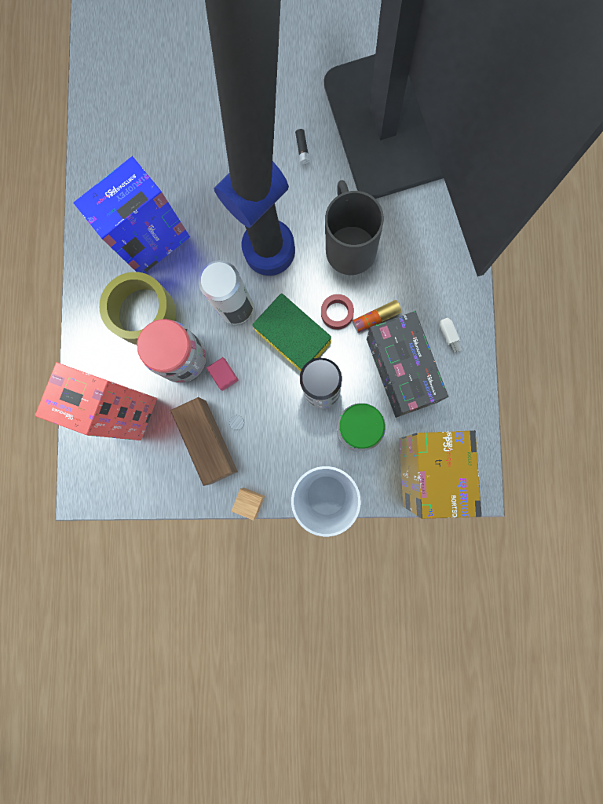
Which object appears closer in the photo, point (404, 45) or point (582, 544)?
point (404, 45)

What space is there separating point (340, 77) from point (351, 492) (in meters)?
0.629

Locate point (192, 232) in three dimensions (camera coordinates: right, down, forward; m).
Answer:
(-0.166, -0.259, 0.857)

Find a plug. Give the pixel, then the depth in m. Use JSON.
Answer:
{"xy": [451, 334], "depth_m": 0.808}

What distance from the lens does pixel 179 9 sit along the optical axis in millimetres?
896

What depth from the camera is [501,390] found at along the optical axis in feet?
4.894

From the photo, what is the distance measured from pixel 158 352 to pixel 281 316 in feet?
0.589

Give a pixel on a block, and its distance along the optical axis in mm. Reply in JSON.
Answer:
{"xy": [203, 441], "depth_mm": 771}

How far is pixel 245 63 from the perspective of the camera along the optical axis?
364mm

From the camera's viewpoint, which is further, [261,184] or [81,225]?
[81,225]

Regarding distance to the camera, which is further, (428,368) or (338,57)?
(338,57)

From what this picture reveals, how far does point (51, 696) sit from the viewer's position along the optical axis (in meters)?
1.473

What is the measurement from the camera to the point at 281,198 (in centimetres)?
85.5

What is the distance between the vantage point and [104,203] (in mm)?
710

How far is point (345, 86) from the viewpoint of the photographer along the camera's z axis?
85.7cm

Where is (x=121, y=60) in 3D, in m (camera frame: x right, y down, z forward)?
(-0.287, -0.544, 0.892)

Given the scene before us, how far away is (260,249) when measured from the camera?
30.73 inches

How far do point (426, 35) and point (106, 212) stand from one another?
429 millimetres

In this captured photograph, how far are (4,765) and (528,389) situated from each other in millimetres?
1691
